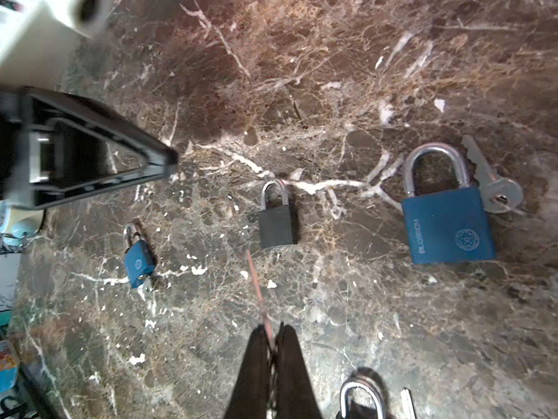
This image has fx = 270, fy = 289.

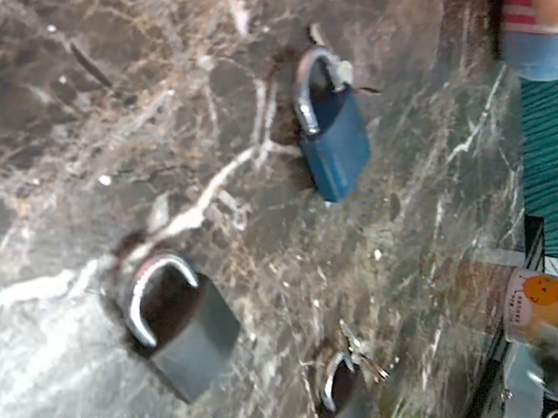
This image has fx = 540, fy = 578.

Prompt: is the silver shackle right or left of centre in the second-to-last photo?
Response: Right.

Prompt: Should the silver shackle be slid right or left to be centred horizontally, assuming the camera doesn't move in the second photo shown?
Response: Right.

